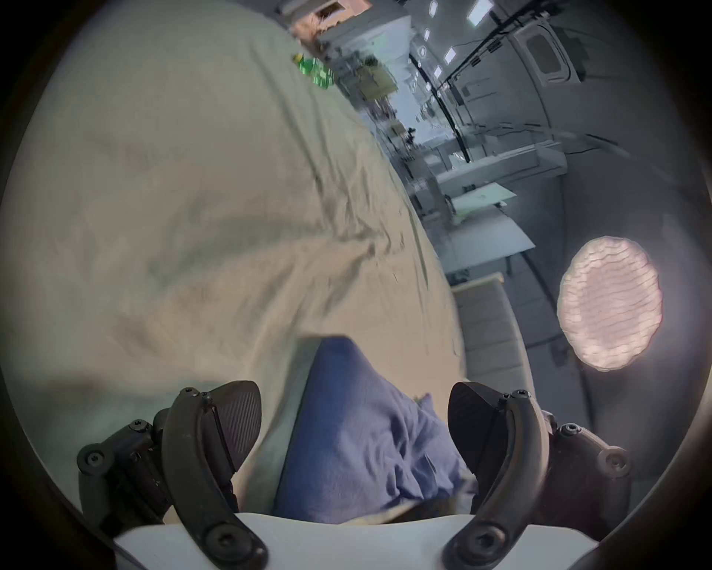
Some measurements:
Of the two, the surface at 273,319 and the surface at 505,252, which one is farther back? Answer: The surface at 505,252 sits farther back.
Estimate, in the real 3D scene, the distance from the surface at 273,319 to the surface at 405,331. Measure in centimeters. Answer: Estimated: 26.5 centimetres.
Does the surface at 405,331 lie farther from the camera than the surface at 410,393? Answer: Yes.
